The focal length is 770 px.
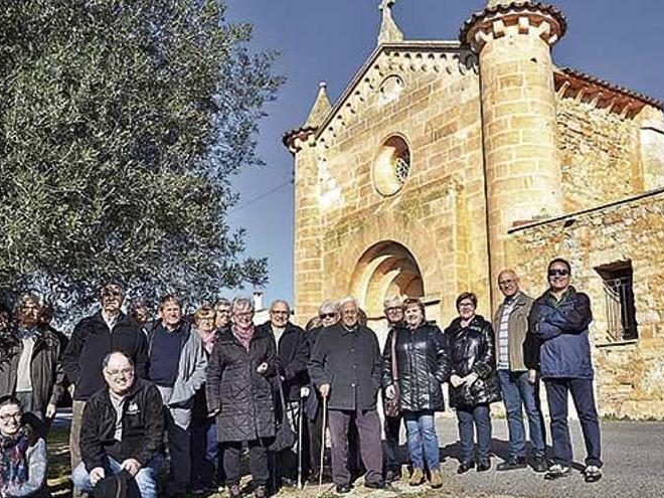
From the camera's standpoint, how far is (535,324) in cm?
666

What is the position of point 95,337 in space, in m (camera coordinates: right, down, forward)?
(-2.17, 0.81, 7.19)

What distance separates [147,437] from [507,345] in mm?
3408

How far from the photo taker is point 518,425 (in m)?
7.27

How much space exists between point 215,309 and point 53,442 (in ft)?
27.7

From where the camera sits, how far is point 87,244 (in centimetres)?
763

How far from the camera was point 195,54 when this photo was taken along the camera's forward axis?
9645mm

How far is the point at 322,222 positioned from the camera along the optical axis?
66.8 ft

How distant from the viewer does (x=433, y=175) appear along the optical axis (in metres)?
16.9

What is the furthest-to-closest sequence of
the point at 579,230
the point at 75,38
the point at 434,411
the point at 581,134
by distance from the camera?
the point at 581,134, the point at 579,230, the point at 75,38, the point at 434,411

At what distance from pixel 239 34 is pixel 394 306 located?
188 inches

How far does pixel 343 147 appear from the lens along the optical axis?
1990 cm

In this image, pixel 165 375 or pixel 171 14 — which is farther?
pixel 171 14

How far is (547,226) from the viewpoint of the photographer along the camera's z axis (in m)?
13.4

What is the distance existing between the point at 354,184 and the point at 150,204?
11321mm

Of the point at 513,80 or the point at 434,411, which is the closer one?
the point at 434,411

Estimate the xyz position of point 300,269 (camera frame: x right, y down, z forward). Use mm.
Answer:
(-820, 524, 20178)

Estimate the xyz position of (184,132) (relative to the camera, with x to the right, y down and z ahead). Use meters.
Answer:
(-1.76, -1.40, 9.36)

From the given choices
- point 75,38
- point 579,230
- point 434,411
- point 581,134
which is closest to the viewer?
point 434,411

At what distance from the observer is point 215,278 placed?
10.1 metres

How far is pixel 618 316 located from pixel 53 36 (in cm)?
940

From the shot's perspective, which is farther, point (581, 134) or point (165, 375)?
point (581, 134)

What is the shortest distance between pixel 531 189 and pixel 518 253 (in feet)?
4.24
